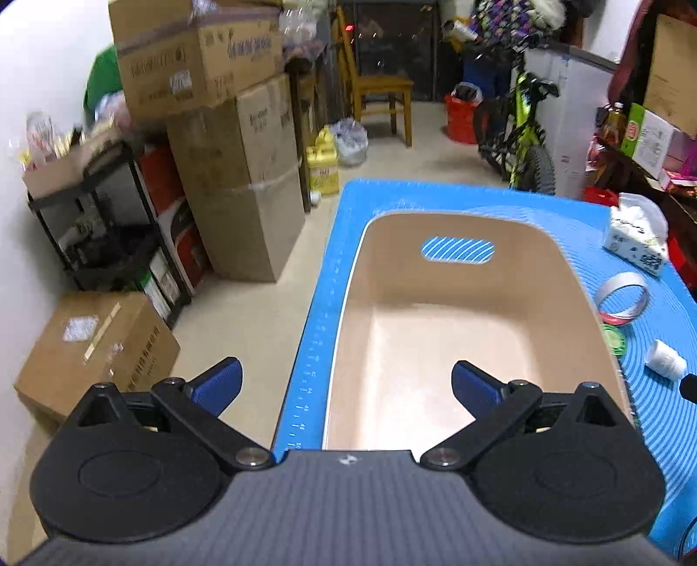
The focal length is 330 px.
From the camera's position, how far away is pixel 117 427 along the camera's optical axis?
5.6cm

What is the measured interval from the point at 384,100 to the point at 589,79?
152.1 centimetres

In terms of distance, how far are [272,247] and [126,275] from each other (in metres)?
0.474

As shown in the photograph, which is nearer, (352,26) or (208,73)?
(208,73)

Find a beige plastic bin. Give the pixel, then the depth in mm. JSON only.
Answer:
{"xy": [440, 301], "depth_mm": 372}

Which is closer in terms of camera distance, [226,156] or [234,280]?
[226,156]

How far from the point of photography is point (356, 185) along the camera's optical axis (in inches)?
23.70

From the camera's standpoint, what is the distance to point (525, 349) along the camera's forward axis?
312 mm

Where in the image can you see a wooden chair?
(379, 92)

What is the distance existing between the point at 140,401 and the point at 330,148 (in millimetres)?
1469

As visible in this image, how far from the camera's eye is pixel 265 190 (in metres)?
0.912

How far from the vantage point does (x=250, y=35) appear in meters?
0.640

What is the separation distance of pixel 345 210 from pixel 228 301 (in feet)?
2.165

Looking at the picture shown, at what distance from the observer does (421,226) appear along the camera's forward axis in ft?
1.062

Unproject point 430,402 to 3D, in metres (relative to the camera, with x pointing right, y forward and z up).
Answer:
(0.077, 0.290, -0.113)

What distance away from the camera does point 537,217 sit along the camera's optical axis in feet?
1.684

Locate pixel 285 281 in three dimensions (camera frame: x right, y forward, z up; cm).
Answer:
(-22.0, 109.2, 0.9)

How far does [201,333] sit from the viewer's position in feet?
3.078

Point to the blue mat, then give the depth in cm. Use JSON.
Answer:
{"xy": [343, 244], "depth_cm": 47.7}

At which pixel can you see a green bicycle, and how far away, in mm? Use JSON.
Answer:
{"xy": [523, 131], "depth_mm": 894}

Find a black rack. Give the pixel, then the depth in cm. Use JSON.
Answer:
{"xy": [108, 227], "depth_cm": 64.3}

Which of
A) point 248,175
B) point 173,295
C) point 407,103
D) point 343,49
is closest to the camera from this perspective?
point 248,175
